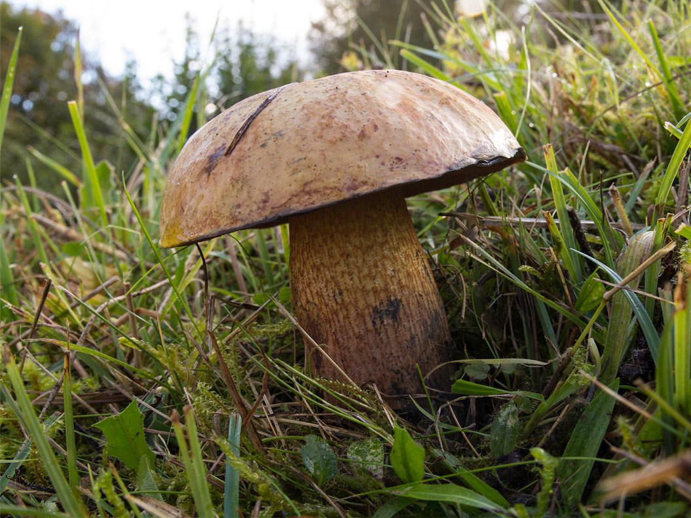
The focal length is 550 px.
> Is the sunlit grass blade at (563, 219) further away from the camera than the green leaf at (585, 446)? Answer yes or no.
yes
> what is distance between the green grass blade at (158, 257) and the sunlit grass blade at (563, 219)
151 mm
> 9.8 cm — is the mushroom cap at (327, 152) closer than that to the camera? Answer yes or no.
no
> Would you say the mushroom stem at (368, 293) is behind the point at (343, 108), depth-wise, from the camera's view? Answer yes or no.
yes
